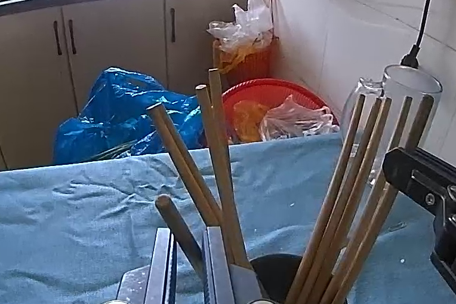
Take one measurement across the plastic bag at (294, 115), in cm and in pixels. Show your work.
Physical size ≈ 17.2 cm
Edge pixels: (262, 119), (330, 112)
Size in pixels = √((330 - 262)² + (119 - 112)²) = 68 px
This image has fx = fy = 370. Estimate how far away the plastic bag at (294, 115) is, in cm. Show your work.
Depth = focal length × physical size / size in pixels = 370 × 17.2 / 68 = 93.6 cm
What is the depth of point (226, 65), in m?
1.184
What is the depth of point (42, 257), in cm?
35.4
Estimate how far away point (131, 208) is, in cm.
42.2
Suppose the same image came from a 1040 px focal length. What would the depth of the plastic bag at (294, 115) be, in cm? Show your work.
Depth = focal length × physical size / size in pixels = 1040 × 17.2 / 68 = 263.1 cm
